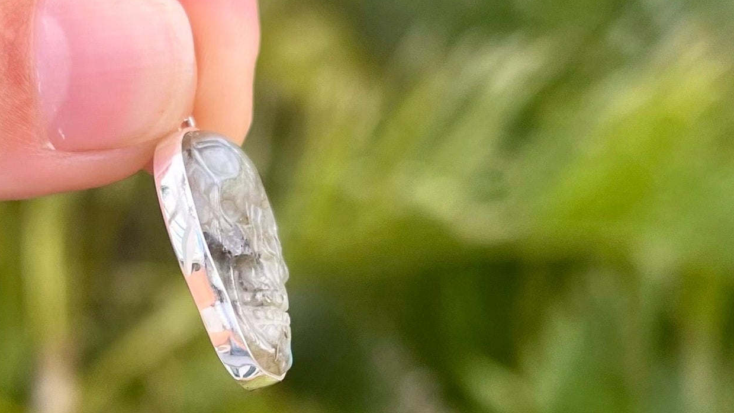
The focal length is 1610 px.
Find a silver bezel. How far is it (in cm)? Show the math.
Pixel: (203, 267)
Edges: (158, 146), (248, 387)
Span in the image = sqrt((248 - 158)^2 + (387 - 146)^2) = 257 px
Real span ≈ 1.7 cm
Depth = focal length * real span / span in the image = 1610 * 1.7 / 257 = 10.6 cm
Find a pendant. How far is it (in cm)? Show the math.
Pixel: (226, 250)
Edges: (187, 122), (269, 384)
Span in the image = sqrt((269 - 187)^2 + (384 - 122)^2) = 275 px
Real span ≈ 1.8 cm
Depth = focal length * real span / span in the image = 1610 * 1.8 / 275 = 10.5 cm
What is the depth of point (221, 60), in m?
0.127
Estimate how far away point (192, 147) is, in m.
0.108
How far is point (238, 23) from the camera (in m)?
0.130
